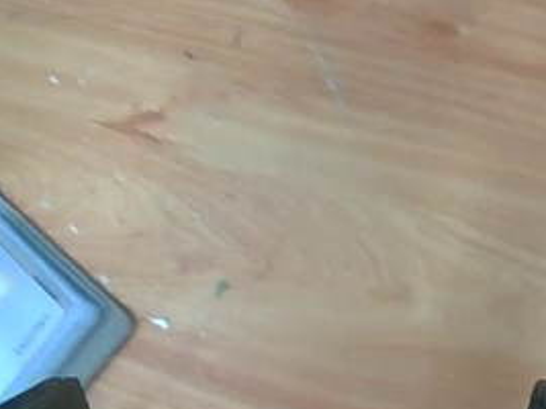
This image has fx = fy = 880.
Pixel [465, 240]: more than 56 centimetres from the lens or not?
No.

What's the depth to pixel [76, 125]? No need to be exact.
33 centimetres.

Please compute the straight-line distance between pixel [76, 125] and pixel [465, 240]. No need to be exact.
14 centimetres.

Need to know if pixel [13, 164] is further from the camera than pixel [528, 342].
Yes.

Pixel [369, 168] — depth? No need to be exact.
30 centimetres.

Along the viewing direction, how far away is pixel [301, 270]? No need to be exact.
30 centimetres.

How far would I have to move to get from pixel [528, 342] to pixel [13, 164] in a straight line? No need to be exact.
19 centimetres.

